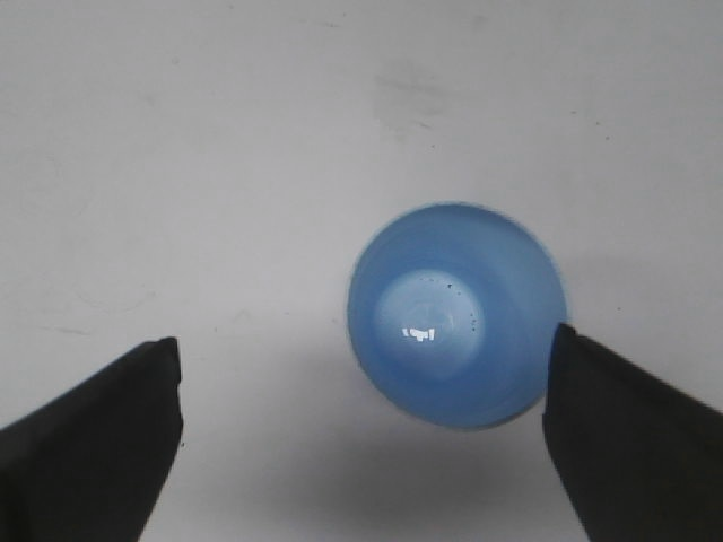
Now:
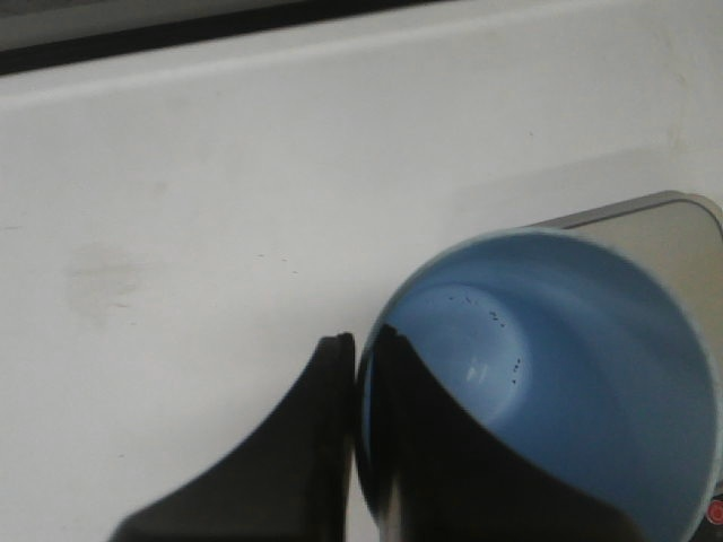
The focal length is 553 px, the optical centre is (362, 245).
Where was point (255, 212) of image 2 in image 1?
[574, 69]
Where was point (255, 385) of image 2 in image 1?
[544, 238]
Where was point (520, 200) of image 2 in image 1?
out of view
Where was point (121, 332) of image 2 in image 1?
[419, 150]
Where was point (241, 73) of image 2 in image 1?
out of view
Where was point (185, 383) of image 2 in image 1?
hidden
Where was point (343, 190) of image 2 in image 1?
[671, 68]
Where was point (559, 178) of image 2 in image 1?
out of view
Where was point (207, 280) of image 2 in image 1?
[512, 123]
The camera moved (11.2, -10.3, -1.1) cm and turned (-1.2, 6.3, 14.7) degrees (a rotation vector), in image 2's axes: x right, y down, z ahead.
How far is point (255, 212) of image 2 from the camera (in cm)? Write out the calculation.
Match in image 1: (574, 69)
Lens distortion: small
Corrected for the turn = (574, 69) rotated by (1.2, -6.3, -14.7) degrees = (458, 22)
Shift in x = 458 - 255 = 203 px
Pixels from centre = 458 - 362 = 96 px
Depth = (focal length × move right - pixels from centre × move ahead) / shift = (553 × 11.2 - 96 × (-1.1)) / 203 = (6193.6 - (-105.6)) / 203 = 6299.2 / 203 = 31.0 cm
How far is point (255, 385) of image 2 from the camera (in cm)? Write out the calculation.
Match in image 1: (544, 238)
Lens distortion: small
Corrected for the turn = (544, 238) rotated by (1.2, -6.3, -14.7) degrees = (471, 190)
Shift in x = 471 - 255 = 216 px
Pixels from centre = 471 - 362 = 109 px
Depth = (focal length × move right - pixels from centre × move ahead) / shift = (553 × 11.2 - 109 × (-1.1)) / 216 = (6193.6 - (-119.9)) / 216 = 6313.5 / 216 = 29.2 cm
